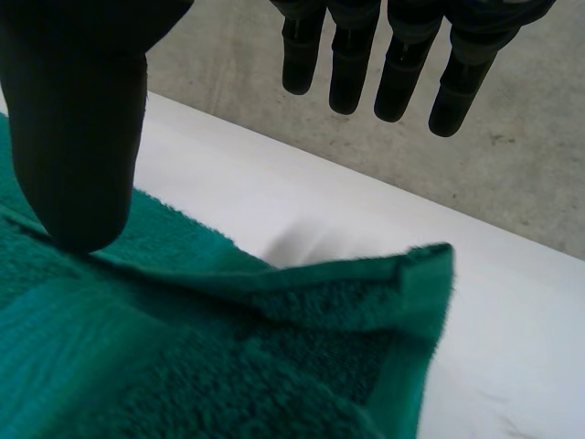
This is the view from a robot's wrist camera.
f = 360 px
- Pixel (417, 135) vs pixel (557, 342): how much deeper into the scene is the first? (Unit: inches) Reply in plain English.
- Depth-wise, pixel (417, 135) exceeds pixel (557, 342) by 10.1 inches.
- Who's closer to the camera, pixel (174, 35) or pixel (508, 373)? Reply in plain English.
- Between pixel (174, 35) and pixel (508, 373), the one closer to the camera is pixel (508, 373).
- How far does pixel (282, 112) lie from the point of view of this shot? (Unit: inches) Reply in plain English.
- The estimated depth of pixel (282, 112) from the camera is 21.5 inches.
